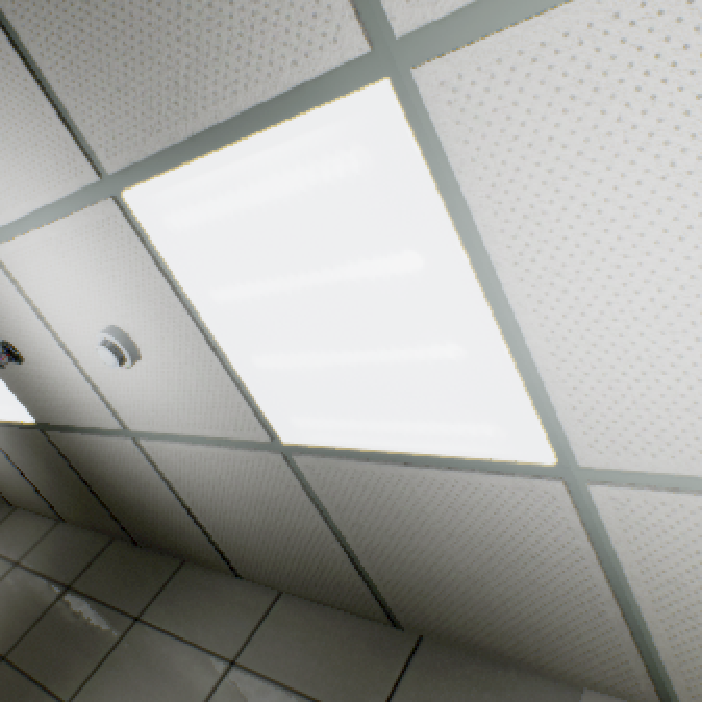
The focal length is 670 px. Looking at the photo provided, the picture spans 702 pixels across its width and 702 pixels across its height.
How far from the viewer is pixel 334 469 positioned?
2158 millimetres

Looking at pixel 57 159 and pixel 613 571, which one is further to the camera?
pixel 57 159

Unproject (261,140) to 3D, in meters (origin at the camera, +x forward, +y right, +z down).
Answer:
(1.42, -0.20, -0.46)

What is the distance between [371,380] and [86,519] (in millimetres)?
3279

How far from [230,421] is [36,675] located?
7.34ft

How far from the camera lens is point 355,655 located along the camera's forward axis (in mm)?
2704

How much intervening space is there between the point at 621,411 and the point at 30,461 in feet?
12.6

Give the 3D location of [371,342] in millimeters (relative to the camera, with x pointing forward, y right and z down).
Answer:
(1660, 46, -23)

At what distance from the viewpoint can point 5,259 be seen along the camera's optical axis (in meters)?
2.48

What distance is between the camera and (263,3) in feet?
3.96

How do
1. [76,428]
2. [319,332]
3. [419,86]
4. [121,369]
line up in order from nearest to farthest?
[419,86] < [319,332] < [121,369] < [76,428]

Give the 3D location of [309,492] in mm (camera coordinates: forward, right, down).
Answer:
(2381, -156, 501)

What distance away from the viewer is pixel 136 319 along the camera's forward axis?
2231 millimetres

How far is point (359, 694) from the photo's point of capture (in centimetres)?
255

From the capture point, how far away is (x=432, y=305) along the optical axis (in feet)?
4.83

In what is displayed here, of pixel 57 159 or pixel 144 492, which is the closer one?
pixel 57 159

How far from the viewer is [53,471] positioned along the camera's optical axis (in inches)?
158

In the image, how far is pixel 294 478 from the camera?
2343mm

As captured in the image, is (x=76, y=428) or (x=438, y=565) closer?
(x=438, y=565)

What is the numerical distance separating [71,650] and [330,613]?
1580 millimetres

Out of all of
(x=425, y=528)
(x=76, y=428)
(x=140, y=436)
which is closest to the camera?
(x=425, y=528)

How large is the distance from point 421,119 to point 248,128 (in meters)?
0.43

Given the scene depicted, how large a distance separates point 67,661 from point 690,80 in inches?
148
